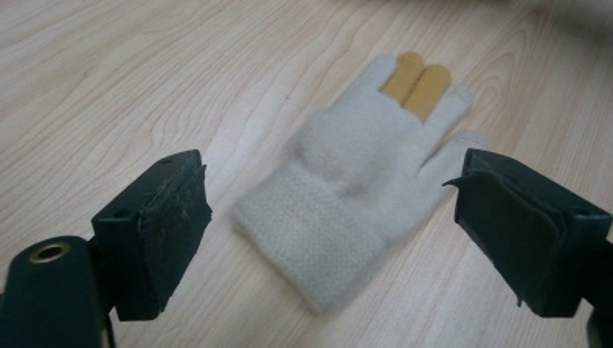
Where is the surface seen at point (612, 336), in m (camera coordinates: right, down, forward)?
(0.055, 0.029, 0.059)

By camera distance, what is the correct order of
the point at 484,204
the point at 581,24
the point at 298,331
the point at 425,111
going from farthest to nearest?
the point at 581,24 → the point at 425,111 → the point at 298,331 → the point at 484,204

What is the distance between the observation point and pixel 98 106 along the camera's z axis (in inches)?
8.72

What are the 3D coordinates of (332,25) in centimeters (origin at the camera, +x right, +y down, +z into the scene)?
(2.2, -12.4, 28.3)

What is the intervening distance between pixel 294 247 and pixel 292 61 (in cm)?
15.0

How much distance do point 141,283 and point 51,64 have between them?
9.30 inches

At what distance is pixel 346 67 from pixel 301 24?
0.058 m

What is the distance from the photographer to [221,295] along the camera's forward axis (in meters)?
0.175

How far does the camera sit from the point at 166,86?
23.5 centimetres

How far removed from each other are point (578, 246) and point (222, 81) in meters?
0.224

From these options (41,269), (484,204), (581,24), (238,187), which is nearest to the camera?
(41,269)

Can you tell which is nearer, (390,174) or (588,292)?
(588,292)

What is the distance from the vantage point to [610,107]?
0.271 m

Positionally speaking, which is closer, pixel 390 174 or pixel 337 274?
pixel 337 274

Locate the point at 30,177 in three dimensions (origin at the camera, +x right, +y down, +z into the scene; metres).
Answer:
(-0.159, 0.002, 0.194)

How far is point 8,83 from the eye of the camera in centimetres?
22.3

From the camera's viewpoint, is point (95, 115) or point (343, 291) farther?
point (95, 115)

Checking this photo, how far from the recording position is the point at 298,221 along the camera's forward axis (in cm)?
18.2

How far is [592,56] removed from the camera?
11.81 inches

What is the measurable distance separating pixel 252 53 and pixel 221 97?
0.048 metres

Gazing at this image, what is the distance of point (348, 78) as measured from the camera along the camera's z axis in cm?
25.6

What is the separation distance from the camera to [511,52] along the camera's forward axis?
291mm

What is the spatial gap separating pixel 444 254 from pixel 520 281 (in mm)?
128
